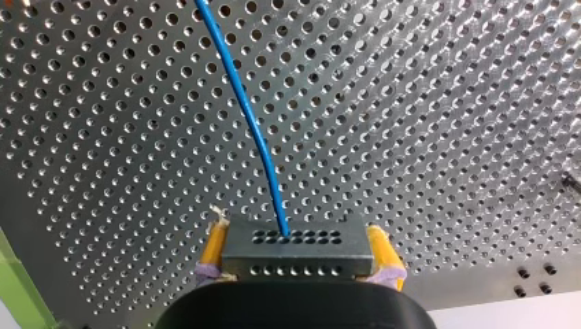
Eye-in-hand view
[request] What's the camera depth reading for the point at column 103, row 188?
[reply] It's roughly 381 mm from the lens.
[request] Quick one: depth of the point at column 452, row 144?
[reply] About 379 mm from the camera.
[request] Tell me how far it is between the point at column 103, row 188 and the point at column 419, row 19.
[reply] Estimated: 309 mm.
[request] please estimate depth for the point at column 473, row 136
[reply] It's roughly 372 mm from the lens.
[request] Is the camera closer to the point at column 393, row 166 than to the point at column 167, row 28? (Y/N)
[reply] N
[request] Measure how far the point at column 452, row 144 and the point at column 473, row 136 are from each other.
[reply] Estimated: 18 mm.
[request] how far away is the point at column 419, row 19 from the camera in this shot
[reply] Approximately 319 mm.
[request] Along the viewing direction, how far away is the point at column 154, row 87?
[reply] About 340 mm from the camera.
